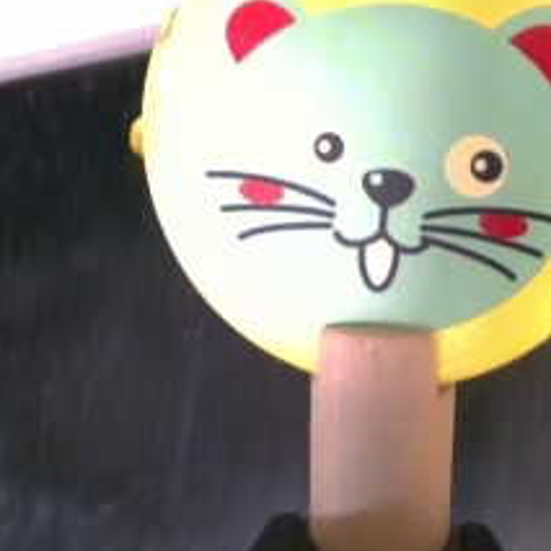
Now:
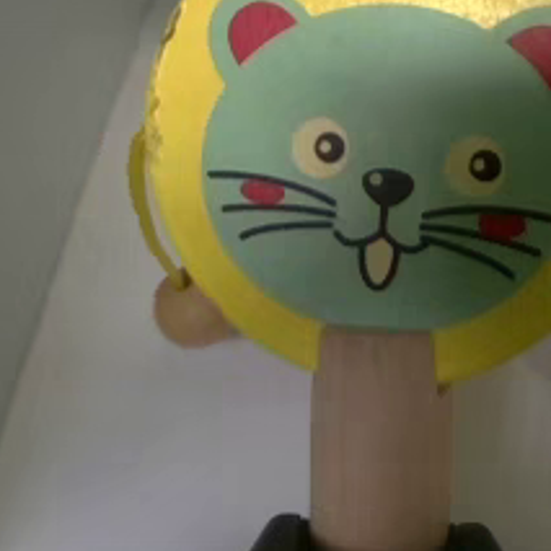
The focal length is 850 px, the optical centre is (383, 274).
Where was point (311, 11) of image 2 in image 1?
moved
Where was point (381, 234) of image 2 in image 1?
moved
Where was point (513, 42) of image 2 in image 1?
moved
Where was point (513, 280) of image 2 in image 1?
moved
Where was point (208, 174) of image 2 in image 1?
moved
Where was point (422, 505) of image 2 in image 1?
moved
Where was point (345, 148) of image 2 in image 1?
moved
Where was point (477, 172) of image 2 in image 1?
moved
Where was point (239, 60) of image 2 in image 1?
moved
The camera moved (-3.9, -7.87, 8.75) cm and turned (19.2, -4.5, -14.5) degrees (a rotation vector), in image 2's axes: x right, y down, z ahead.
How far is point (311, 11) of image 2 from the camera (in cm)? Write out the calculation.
Match in image 1: it moved, so can't triangulate
Depth ~ 7.7 cm
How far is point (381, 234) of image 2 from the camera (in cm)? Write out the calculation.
Match in image 1: it moved, so can't triangulate
Depth ~ 7.9 cm
